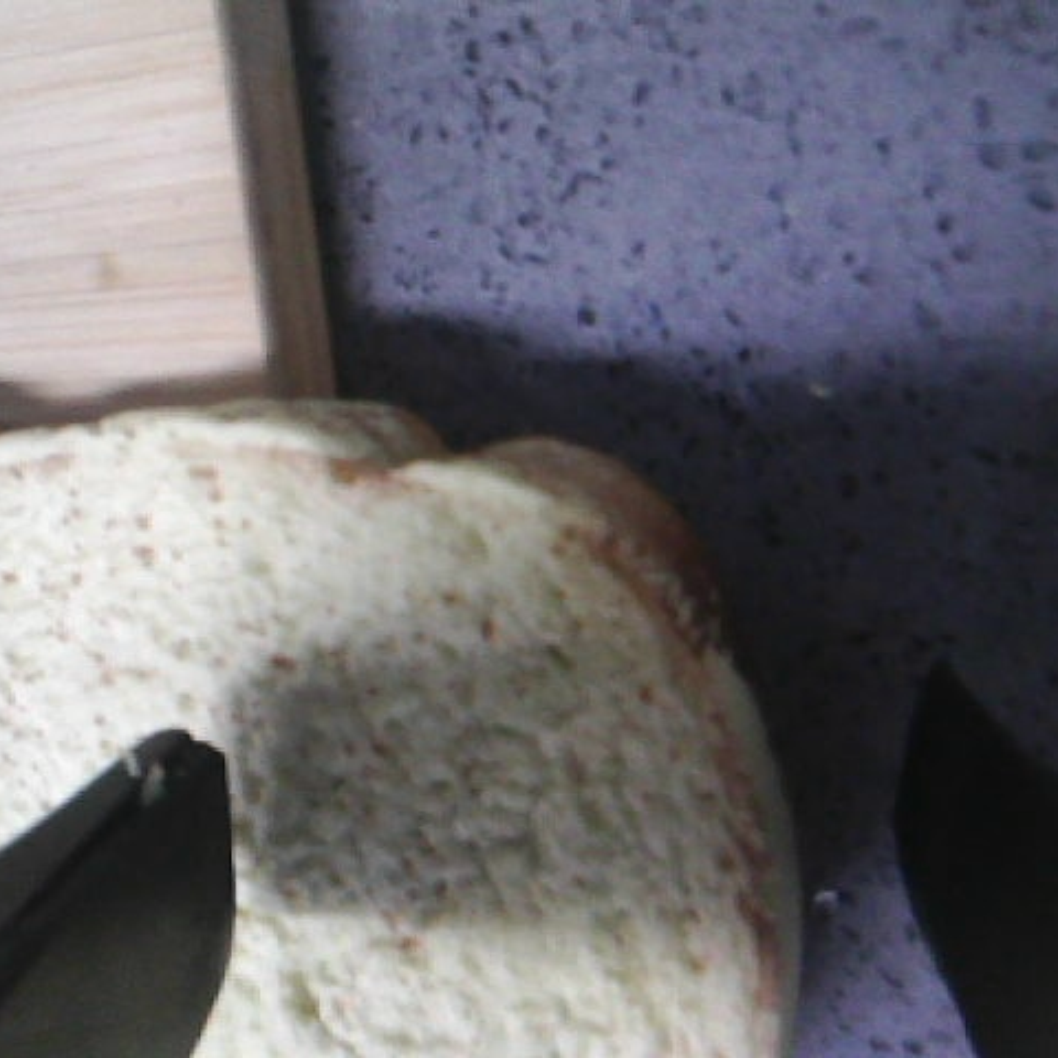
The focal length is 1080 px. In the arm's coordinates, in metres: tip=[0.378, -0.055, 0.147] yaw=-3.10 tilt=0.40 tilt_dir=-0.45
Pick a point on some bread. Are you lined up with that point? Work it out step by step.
Bread: at (510, 821)
Spot straight below the gripper: (573, 788)
Offset right in the image ≈ -0.007 m
Offset up in the image ≈ -0.005 m
Image right, in the arm's axes = (cos(yaw), sin(yaw)) = (cos(-3.10), sin(-3.10)) = (-0.999, -0.042)
Image up, in the arm's axes = (-sin(yaw), cos(yaw)) = (0.042, -0.999)
Move = offset right * image right + offset up * image up = -0.007 * (-0.999, -0.042) + (-0.005) * (0.042, -0.999) = (0.007, 0.005) m
Target = tip + move = (0.378, -0.055) + (0.007, 0.005) = (0.385, -0.050) m
Distance to move = sqrt(0.007^2 + 0.005^2) = 0.009 m
Lined up (within 0.02 m)? 0.009 < 0.02, so yes
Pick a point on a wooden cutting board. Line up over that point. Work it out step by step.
Wooden cutting board: at (73, 203)
Spot straight below the gripper: (573, 788)
Offset right in the image ≈ -0.072 m
Offset up in the image ≈ 0.067 m
Image right, in the arm's axes = (cos(yaw), sin(yaw)) = (cos(-3.10), sin(-3.10)) = (-0.999, -0.042)
Image up, in the arm's axes = (-sin(yaw), cos(yaw)) = (0.042, -0.999)
Move = offset right * image right + offset up * image up = -0.072 * (-0.999, -0.042) + 0.067 * (0.042, -0.999) = (0.075, -0.064) m
Target = tip + move = (0.378, -0.055) + (0.075, -0.064) = (0.453, -0.119) m
Distance to move = sqrt(0.075^2 + (-0.064)^2) = 0.099 m
Lined up before moving (within 0.02 m)? 0.099 >= 0.02, so no
